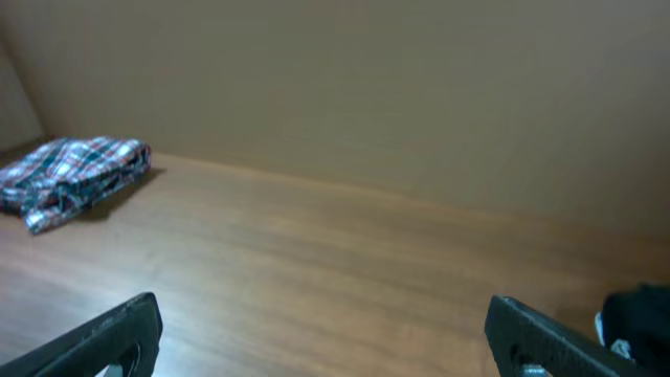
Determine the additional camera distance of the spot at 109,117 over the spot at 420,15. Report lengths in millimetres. approximately 320 mm
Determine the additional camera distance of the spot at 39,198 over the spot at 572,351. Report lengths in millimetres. approximately 507 mm
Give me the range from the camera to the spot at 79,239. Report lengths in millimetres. approximately 542 mm
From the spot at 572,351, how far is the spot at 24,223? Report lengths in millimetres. approximately 770 mm
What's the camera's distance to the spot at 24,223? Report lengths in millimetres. approximately 578 mm
